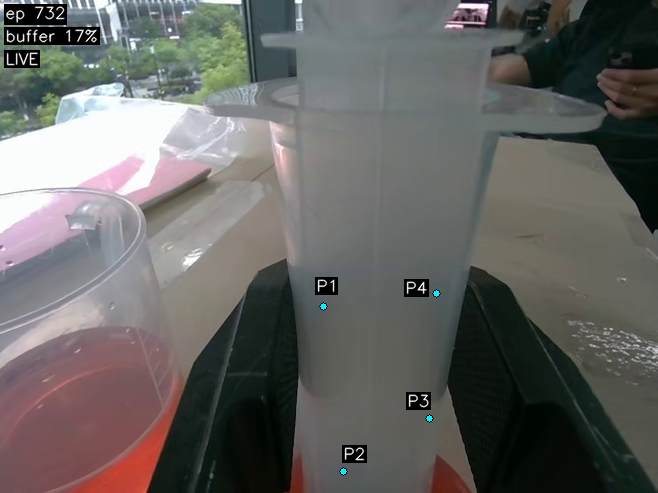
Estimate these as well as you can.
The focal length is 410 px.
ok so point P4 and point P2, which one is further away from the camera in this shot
point P2
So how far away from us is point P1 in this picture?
around 2.9 inches
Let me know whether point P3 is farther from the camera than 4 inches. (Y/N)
N
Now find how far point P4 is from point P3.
around 1.3 inches
